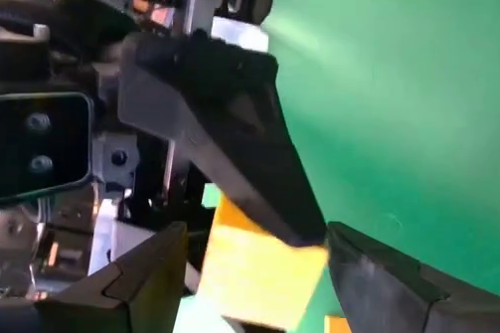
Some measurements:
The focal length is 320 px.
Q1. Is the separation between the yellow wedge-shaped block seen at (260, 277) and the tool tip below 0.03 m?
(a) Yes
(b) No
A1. a

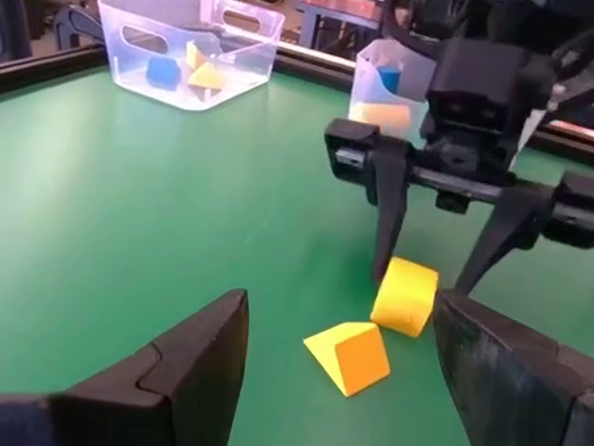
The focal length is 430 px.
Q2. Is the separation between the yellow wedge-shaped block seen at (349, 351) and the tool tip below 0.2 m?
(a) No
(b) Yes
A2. b

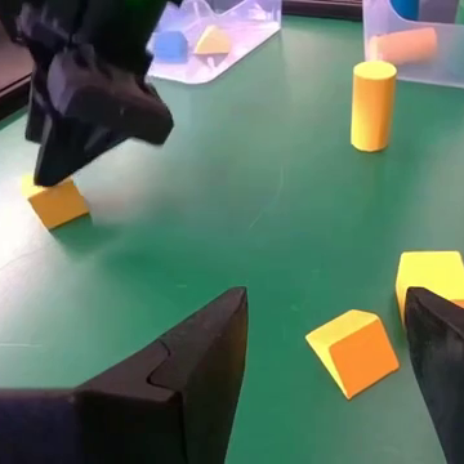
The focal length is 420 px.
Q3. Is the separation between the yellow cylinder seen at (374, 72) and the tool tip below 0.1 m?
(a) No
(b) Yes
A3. a

